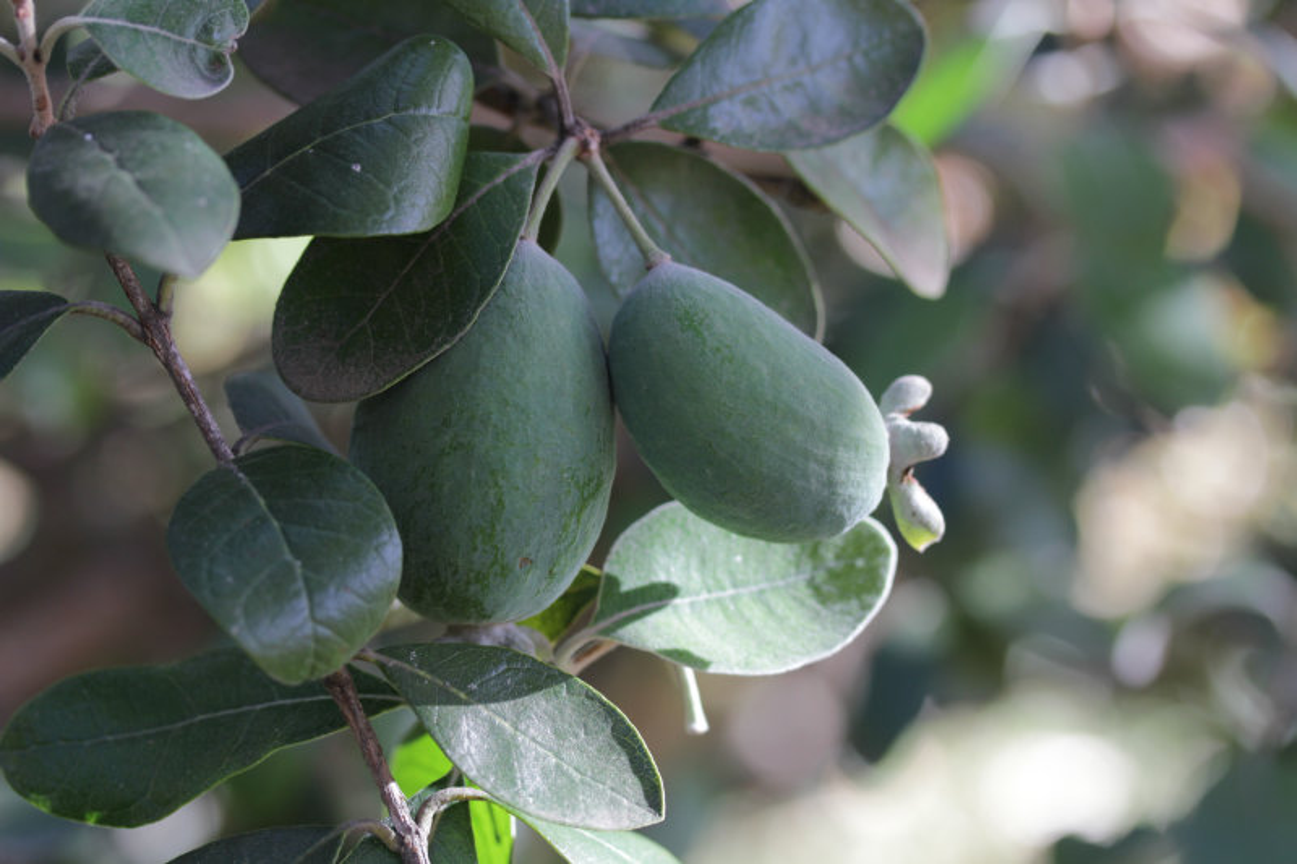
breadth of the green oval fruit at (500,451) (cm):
3.8
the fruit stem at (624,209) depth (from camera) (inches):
11.7
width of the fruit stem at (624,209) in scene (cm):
0.2
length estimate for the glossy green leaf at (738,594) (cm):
4.9
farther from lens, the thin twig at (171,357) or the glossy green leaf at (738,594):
glossy green leaf
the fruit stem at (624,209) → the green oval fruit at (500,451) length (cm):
5.2
